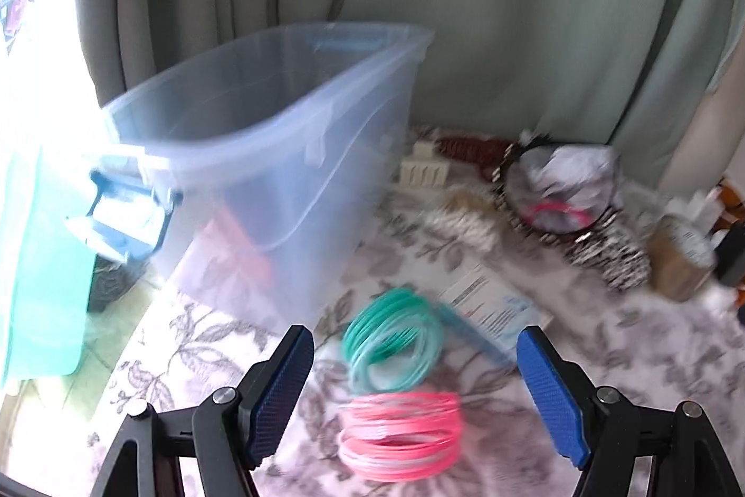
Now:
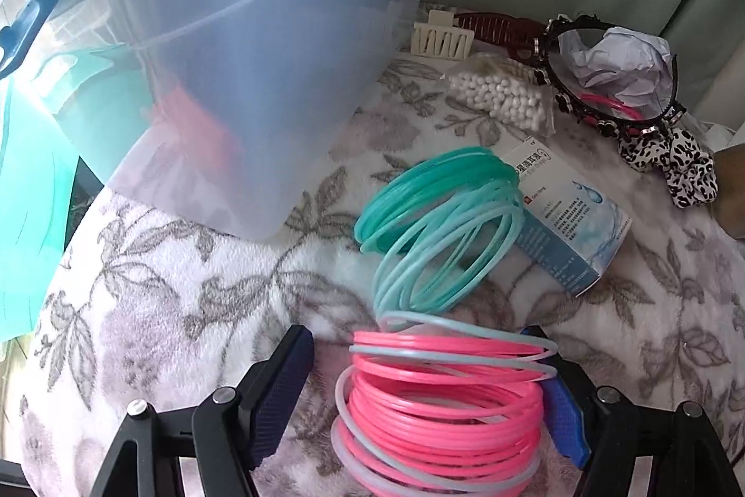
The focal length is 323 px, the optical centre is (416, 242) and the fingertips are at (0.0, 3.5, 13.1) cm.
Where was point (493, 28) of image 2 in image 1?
[467, 151]
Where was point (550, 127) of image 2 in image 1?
[498, 249]
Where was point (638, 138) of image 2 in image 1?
[576, 243]
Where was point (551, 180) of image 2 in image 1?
[488, 298]
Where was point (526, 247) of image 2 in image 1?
[472, 343]
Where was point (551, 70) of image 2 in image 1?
[507, 195]
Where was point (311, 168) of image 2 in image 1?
[329, 289]
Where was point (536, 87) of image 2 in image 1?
[493, 214]
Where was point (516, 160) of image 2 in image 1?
[466, 284]
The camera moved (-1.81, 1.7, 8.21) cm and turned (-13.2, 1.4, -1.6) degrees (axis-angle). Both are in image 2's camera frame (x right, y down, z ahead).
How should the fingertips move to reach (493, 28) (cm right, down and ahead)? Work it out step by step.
In image 1: (467, 151)
Lens distortion: too large to triangulate
Depth ≈ 23.5 cm
Right of the camera ≈ 6.9 cm
Down from the camera ≈ -19.0 cm
From the fingertips = (right, down, depth) - fingertips = (6.9, -19.0, 23.5) - (0.0, 3.5, 13.1) = (6.9, -22.5, 10.4) cm
Would the fingertips close on that exact spot? no
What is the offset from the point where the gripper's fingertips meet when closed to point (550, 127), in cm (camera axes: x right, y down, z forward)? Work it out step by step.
In image 1: (498, 249)
Lens distortion: too large to triangulate
Depth ≈ 18.7 cm
Right of the camera ≈ 8.7 cm
Down from the camera ≈ -7.5 cm
From the fingertips = (right, down, depth) - fingertips = (8.7, -7.5, 18.7) - (0.0, 3.5, 13.1) = (8.7, -11.0, 5.6) cm
Would the fingertips close on that exact spot? no
